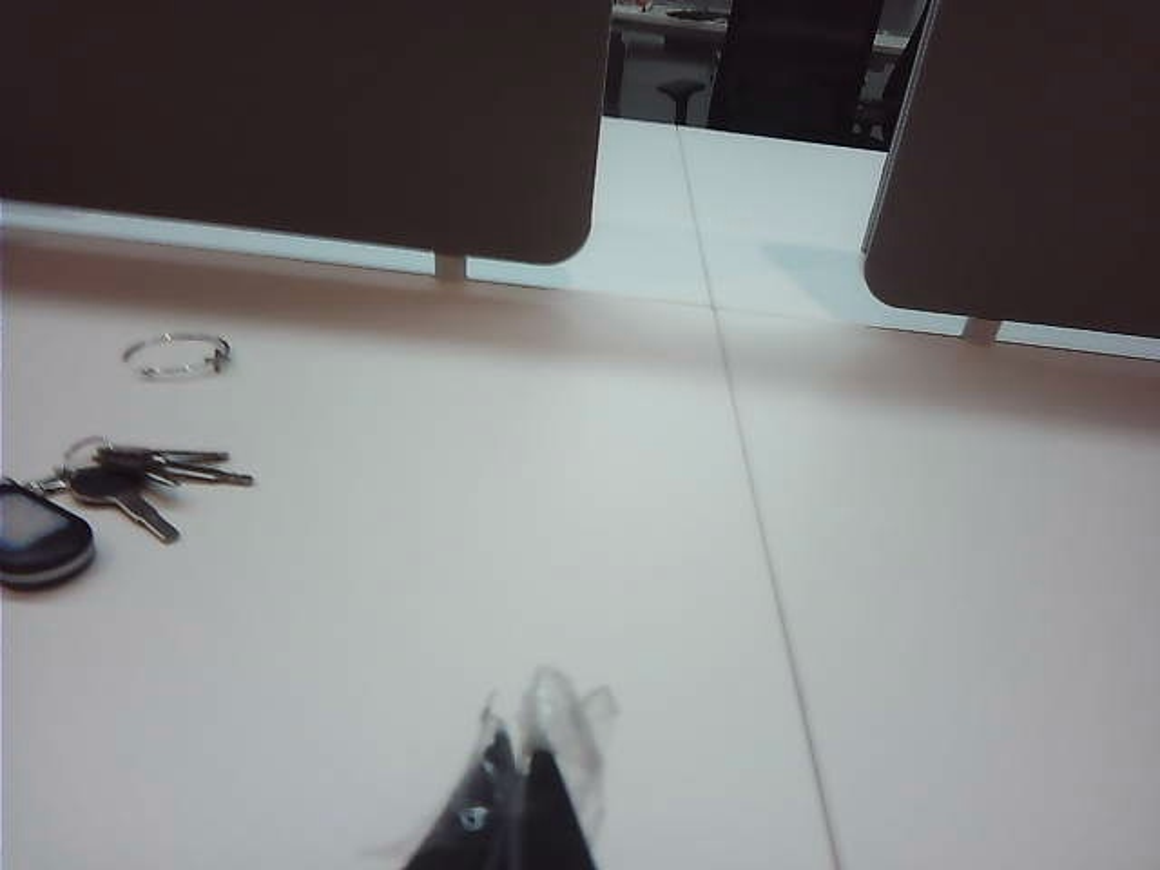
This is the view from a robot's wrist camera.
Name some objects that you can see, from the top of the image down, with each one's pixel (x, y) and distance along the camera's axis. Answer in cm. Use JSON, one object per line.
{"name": "black office chair", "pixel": [791, 69], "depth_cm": 254.8}
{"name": "black office chair", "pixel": [682, 89], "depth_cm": 245.7}
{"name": "dark desk divider panel", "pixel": [444, 125], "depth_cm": 53.4}
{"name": "dark desk divider panel", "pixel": [1023, 174], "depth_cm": 54.8}
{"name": "metal key", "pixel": [96, 484], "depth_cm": 36.2}
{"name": "black car key fob", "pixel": [42, 544], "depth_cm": 31.3}

